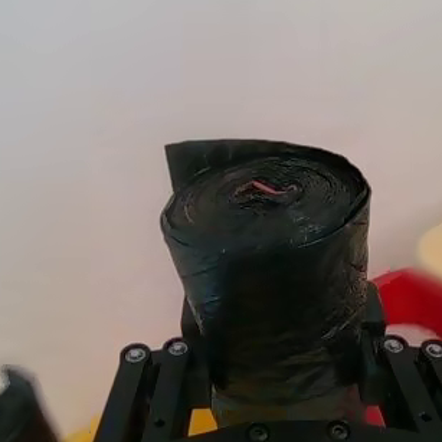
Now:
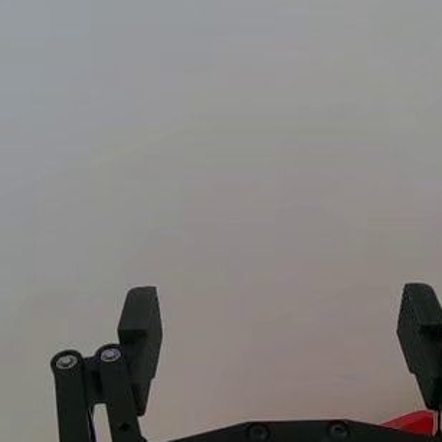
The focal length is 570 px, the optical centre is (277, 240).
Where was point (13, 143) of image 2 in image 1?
out of view
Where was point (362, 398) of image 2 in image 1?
[387, 224]
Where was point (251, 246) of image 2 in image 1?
[233, 54]
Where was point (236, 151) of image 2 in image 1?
out of view
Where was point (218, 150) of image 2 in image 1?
out of view
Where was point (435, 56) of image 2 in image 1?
out of view
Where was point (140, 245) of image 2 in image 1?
[93, 60]
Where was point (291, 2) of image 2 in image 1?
out of view
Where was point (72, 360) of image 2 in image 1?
on the gripper
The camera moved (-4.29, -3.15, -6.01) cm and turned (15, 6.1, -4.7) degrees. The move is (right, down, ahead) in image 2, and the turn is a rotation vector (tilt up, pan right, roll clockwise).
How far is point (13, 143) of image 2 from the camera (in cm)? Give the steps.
In image 1: out of view, so can't triangulate
Depth by eye ~ 34.2 cm
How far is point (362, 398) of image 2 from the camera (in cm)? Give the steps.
In image 1: (387, 224)
Lens distortion: small
Corrected for the turn = (387, 224) rotated by (-15, -6.1, 4.7) degrees = (322, 382)
Disparity in x = 322 - 362 = -40 px
Pixels from centre = 322 - 277 = 45 px
Depth = (focal length * move right - pixels from centre * move ahead) / disparity = (570 * (-4.29) - 45 * (-6.01)) / (-40) = (-2445.3 - (-270.45)) / (-40) = -2174.85 / (-40) = 54.4 cm
